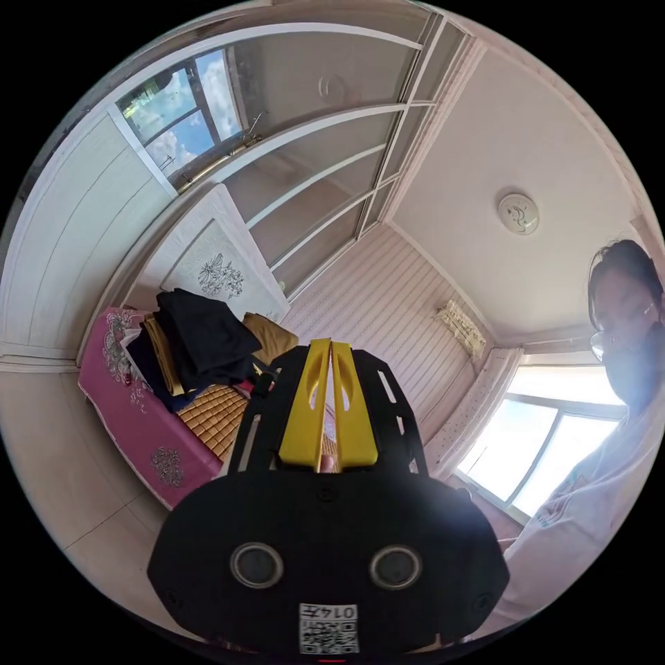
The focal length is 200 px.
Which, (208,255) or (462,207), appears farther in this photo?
(462,207)

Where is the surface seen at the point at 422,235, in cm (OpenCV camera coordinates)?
(172.3, -201.6, 327.0)

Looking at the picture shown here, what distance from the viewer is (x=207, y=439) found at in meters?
0.661

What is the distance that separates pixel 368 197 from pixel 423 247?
66.21 inches

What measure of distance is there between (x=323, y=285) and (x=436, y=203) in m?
2.431

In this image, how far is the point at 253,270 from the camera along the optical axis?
5.207 feet

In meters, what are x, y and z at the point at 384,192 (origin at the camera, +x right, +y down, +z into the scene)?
(0.850, -2.453, 2.649)

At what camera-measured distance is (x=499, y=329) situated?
3.195 metres

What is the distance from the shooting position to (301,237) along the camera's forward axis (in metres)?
2.189

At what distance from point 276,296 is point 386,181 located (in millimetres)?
2350

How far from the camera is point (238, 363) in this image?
2.530ft

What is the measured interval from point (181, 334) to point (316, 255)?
2796mm

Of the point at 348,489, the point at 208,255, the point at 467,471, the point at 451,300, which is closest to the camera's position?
the point at 348,489

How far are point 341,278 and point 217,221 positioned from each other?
2732 mm

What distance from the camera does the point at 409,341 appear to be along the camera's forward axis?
10.967 ft

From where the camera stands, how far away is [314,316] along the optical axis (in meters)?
3.336

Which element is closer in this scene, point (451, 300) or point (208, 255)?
point (208, 255)

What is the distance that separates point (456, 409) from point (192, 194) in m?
4.405

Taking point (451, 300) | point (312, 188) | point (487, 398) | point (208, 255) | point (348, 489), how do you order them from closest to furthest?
point (348, 489)
point (208, 255)
point (312, 188)
point (487, 398)
point (451, 300)

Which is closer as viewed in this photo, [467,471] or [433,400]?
[467,471]

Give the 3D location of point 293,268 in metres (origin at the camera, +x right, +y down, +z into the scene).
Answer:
(-0.607, -1.062, 2.777)

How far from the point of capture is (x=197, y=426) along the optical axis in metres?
0.662
